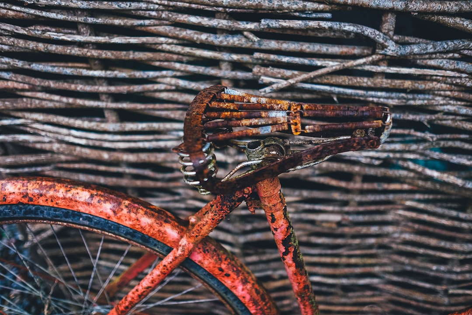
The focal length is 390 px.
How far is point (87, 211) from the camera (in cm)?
60.0
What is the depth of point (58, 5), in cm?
66.9
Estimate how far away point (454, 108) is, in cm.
70.1
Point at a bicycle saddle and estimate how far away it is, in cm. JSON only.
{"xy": [265, 119], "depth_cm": 49.5}
